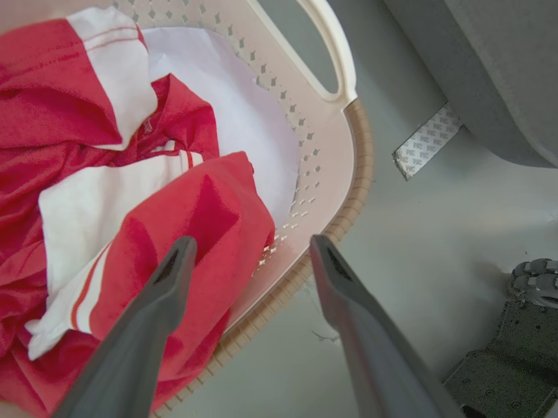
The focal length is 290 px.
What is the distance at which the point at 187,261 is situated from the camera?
0.306 ft

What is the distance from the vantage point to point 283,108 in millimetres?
230

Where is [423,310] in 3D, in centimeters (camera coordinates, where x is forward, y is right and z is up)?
(39.2, 19.1, -13.6)

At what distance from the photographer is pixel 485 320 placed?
16.56 inches

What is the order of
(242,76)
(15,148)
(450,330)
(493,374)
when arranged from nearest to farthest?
(15,148)
(242,76)
(493,374)
(450,330)

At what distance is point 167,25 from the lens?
0.769 ft

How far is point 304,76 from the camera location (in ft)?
0.65

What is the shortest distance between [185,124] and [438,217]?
14.36 inches

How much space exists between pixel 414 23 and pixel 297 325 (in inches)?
14.41

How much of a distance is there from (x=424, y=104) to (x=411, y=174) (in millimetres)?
109

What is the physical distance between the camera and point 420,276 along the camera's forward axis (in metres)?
0.40

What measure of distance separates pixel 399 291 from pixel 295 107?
286mm

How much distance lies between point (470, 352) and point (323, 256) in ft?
1.35

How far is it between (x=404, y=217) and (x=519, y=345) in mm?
206

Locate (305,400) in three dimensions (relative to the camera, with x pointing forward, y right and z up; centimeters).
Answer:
(32.9, 3.2, -22.8)

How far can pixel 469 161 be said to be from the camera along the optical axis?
0.45m

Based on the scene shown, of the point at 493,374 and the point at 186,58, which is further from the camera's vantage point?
the point at 493,374

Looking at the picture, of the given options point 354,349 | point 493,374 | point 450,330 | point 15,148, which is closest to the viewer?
point 354,349

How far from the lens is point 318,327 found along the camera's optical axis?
0.34 m

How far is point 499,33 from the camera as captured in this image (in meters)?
0.28

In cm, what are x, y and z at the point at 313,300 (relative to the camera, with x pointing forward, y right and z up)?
(34.4, 4.0, -11.0)

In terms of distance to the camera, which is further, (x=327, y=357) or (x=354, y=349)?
(x=327, y=357)

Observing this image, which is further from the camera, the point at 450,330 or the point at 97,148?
the point at 450,330
